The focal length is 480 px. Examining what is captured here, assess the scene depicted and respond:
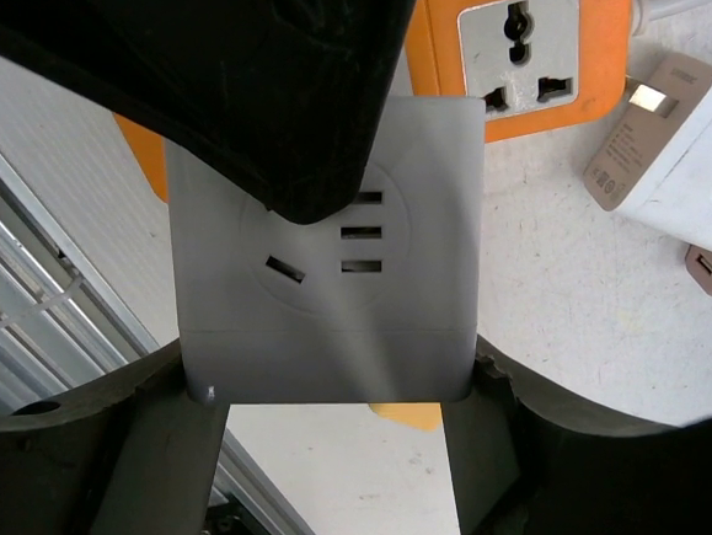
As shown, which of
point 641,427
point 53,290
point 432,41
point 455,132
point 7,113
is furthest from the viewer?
point 53,290

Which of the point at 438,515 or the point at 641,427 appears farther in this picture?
the point at 438,515

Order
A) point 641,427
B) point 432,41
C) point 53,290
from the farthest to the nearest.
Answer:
point 53,290 → point 432,41 → point 641,427

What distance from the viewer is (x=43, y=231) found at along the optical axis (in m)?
0.22

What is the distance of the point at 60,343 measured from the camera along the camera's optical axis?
0.26 meters

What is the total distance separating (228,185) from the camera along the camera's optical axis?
89mm

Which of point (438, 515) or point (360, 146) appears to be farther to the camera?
point (438, 515)

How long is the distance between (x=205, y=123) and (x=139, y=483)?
61mm

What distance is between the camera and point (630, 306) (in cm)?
23.6

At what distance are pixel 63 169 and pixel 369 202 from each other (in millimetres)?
168

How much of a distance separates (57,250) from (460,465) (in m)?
0.21

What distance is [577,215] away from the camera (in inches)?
8.16

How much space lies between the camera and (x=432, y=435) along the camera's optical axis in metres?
0.30

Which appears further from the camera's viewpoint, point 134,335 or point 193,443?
point 134,335

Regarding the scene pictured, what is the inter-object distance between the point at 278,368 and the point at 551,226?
0.16 metres

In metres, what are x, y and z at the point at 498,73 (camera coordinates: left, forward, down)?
(-0.043, 0.145, -0.059)

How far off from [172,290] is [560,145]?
0.19 meters

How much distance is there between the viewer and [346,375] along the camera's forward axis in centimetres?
9.5

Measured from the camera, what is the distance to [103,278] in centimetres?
23.3

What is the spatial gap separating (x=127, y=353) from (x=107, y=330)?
0.71 inches

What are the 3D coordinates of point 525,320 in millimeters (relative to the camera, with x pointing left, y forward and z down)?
(-86, 242, 27)

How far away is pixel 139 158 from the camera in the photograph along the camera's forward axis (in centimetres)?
16.3

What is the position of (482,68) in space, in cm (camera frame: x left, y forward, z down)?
(-3.8, 14.4, -6.0)
